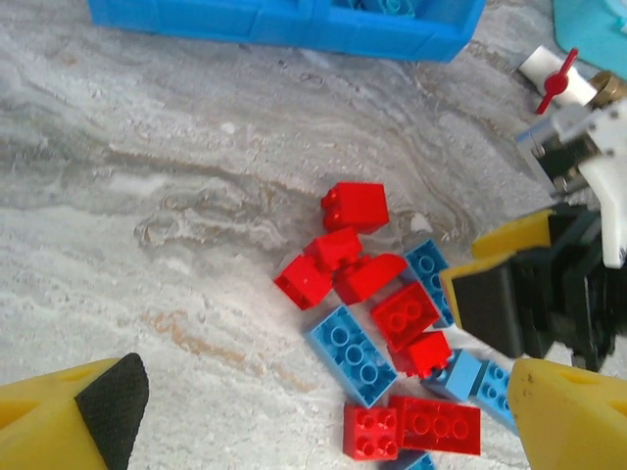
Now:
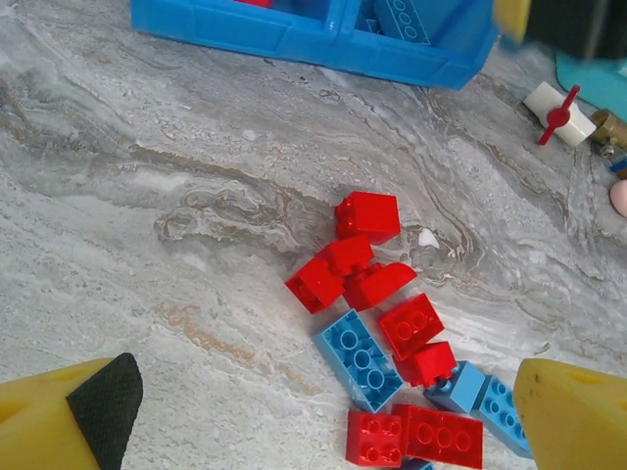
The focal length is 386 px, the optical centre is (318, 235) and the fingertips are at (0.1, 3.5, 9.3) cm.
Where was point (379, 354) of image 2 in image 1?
[372, 348]
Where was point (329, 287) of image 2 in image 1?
[317, 284]
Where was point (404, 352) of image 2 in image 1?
[398, 344]
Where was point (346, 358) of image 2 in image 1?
[338, 353]
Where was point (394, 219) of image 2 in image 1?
[382, 208]
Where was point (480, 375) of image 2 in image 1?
[476, 362]
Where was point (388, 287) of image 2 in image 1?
[378, 279]
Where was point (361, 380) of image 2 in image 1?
[355, 375]
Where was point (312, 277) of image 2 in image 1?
[298, 275]
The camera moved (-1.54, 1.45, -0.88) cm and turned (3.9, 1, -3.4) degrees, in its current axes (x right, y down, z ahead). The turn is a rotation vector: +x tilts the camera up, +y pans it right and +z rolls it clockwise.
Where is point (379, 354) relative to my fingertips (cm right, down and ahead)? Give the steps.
Match in image 1: (372, 348)
Lens distortion: small
With the camera's turn undone = (372, 348) rotated by (-3.9, -1, 3.4) degrees = (359, 380)
Parallax in y = 380 - 354 = 26 px
Pixels from centre = 380 - 235 = 145 px
Depth = (focal length * move down - pixels from centre * move ahead) / parallax = (386 * 1.45 - 145 * (-0.88)) / 26 = (559.7 - (-127.6)) / 26 = 687.3 / 26 = 26.4 cm
Right of the camera = (x - centre x) * depth / focal length = (379 - 318) * 26.4 / 386 = 4.2 cm
Down from the camera = (y - centre y) * depth / focal length = (354 - 235) * 26.4 / 386 = 8.1 cm
From the fingertips = (right, down, depth) - fingertips = (4.2, 8.1, 26.4) - (0.1, 3.5, 9.3) = (4.1, 4.6, 17.1) cm
If I closed now, would that point be between the fingertips? no
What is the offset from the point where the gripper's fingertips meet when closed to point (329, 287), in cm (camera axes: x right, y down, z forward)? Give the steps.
Match in image 1: (317, 284)
Lens distortion: small
With the camera's turn undone = (317, 284) rotated by (-3.9, -1, 3.4) degrees = (306, 311)
Parallax in y = 311 - 287 = 24 px
Pixels from centre = 311 - 235 = 76 px
Depth = (focal length * move down - pixels from centre * move ahead) / parallax = (386 * 1.45 - 76 * (-0.88)) / 24 = (559.7 - (-66.88)) / 24 = 626.58 / 24 = 26.1 cm
Right of the camera = (x - centre x) * depth / focal length = (329 - 318) * 26.1 / 386 = 0.7 cm
Down from the camera = (y - centre y) * depth / focal length = (287 - 235) * 26.1 / 386 = 3.5 cm
From the fingertips = (right, down, depth) - fingertips = (0.7, 3.5, 26.1) - (0.1, 3.5, 9.3) = (0.6, 0.0, 16.8) cm
If I closed now, would that point be between the fingertips? no
